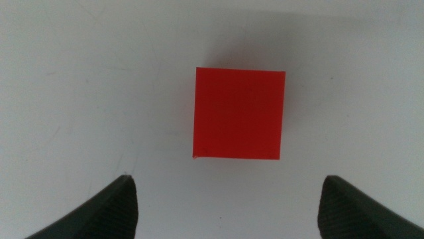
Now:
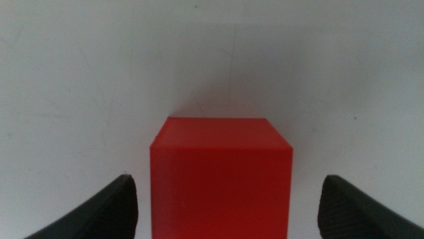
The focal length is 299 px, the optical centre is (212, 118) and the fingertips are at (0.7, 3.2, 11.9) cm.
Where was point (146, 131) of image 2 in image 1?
[184, 83]
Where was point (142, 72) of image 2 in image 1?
[184, 40]
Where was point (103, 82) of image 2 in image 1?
[156, 46]
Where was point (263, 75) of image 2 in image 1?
[266, 45]
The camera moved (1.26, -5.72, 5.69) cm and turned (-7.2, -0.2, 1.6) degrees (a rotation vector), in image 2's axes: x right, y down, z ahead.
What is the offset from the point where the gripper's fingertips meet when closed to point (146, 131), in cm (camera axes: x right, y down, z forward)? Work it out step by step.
Same point in image 1: (184, 83)
Lens distortion: small
With the camera's turn undone = (184, 83) rotated by (7.2, 0.2, -1.6) degrees = (183, 45)
Disparity in y = 45 - 131 = -86 px
Pixels from centre = 45 - 118 = -73 px
Depth = (focal length * move down - pixels from centre * move ahead) / disparity = (299 * (-5.72) - (-73) * 5.69) / (-86) = (-1710.28 - (-415.37)) / (-86) = -1294.91 / (-86) = 15.1 cm
Right of the camera = (x - centre x) * depth / focal length = (146 - 212) * 15.1 / 299 = -3.3 cm
Down from the camera = (y - centre y) * depth / focal length = (131 - 118) * 15.1 / 299 = 0.7 cm
From the fingertips = (right, down, depth) - fingertips = (-3.3, 0.7, 15.1) - (0.7, 3.2, 11.9) = (-4.0, -2.5, 3.2) cm
Between the fingers? no
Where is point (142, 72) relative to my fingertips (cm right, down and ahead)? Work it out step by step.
Same point in image 1: (184, 40)
Lens distortion: small
With the camera's turn undone = (184, 40) rotated by (7.2, 0.2, -1.6) degrees = (181, -1)
Disparity in y = -1 - 72 = -73 px
Pixels from centre = -1 - 118 = -119 px
Depth = (focal length * move down - pixels from centre * move ahead) / disparity = (299 * (-5.72) - (-119) * 5.69) / (-73) = (-1710.28 - (-677.11)) / (-73) = -1033.17 / (-73) = 14.2 cm
Right of the camera = (x - centre x) * depth / focal length = (142 - 212) * 14.2 / 299 = -3.3 cm
Down from the camera = (y - centre y) * depth / focal length = (72 - 118) * 14.2 / 299 = -2.2 cm
From the fingertips = (right, down, depth) - fingertips = (-3.3, -2.2, 14.2) - (0.7, 3.2, 11.9) = (-4.0, -5.4, 2.3) cm
Between the fingers? no
